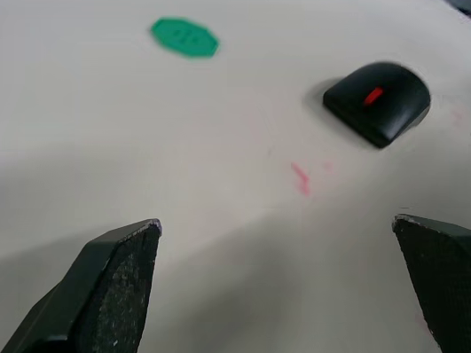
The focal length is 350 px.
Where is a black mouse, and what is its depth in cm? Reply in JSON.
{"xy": [381, 100], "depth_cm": 24.5}
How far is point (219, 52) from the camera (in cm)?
27.1
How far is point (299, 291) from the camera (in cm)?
14.5
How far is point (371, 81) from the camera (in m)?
0.256
